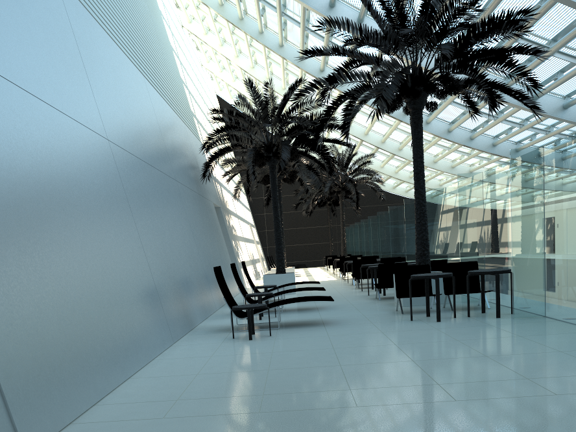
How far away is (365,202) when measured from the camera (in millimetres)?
42954

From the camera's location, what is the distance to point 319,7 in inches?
726

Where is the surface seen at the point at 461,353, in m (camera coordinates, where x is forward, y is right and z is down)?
(6.47, 2.03, 1.59)

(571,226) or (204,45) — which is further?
(204,45)

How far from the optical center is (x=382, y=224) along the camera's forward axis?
23.3m

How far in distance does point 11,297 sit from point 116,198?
4031 mm

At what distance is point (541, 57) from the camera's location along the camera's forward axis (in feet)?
35.9

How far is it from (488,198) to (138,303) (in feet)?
24.3

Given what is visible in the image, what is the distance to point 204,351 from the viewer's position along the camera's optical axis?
7.84 m

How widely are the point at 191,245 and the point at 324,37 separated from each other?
11.4 metres

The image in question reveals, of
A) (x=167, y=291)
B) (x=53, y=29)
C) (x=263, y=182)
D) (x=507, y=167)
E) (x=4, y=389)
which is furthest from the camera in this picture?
(x=263, y=182)

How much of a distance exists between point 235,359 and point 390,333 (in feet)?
8.41

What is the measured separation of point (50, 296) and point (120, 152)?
4763 millimetres

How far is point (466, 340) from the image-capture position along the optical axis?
24.1 ft

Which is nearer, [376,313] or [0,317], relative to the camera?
[0,317]

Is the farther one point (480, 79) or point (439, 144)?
point (439, 144)

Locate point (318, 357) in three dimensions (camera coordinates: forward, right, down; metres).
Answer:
(6.84, 0.39, 1.73)

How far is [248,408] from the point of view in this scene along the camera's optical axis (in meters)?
4.67

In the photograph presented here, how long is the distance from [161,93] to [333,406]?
13.3 meters

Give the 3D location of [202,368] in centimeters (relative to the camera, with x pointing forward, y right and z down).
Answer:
(661, -104, 183)

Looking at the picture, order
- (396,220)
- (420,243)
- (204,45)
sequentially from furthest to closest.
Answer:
1. (204,45)
2. (396,220)
3. (420,243)

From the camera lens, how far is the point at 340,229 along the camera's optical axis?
42.8m

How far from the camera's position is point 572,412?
13.2 ft
